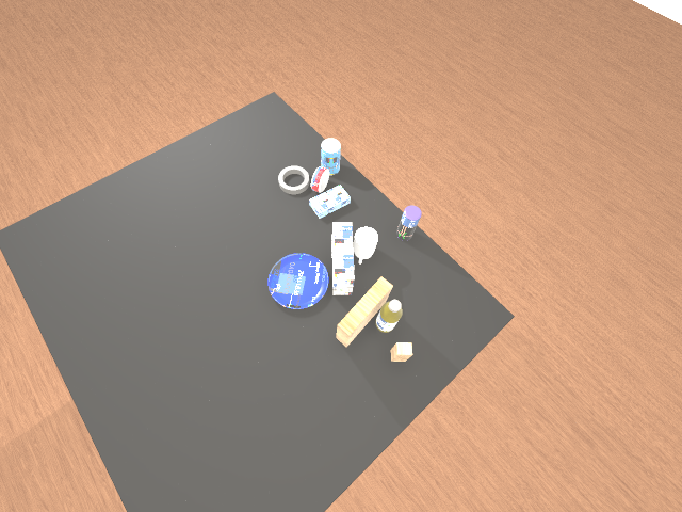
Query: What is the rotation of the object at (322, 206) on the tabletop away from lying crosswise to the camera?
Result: 33°
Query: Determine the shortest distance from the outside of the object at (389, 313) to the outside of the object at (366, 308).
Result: 10 millimeters
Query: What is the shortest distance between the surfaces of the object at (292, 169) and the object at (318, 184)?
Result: 22 millimeters
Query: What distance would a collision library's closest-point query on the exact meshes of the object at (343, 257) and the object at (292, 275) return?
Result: 12 millimeters
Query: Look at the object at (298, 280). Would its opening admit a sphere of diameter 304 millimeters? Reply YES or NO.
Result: NO
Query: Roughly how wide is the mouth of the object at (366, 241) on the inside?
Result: 69 millimeters
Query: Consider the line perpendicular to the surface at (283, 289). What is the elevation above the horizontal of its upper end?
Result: 89°
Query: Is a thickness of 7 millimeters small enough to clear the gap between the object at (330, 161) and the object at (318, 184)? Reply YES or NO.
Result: YES
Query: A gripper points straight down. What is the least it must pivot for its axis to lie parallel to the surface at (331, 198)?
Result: 89°
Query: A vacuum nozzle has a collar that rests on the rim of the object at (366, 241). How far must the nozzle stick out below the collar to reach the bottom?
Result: 82 millimeters
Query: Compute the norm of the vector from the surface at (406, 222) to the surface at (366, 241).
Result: 152 millimeters
